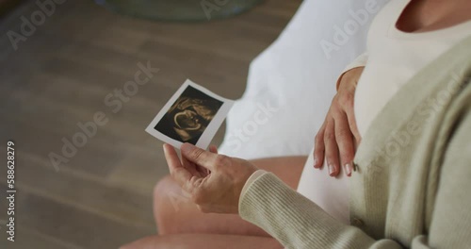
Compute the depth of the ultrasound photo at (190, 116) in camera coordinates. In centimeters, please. 95.8 cm
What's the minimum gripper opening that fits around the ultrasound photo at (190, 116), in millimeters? 84 mm
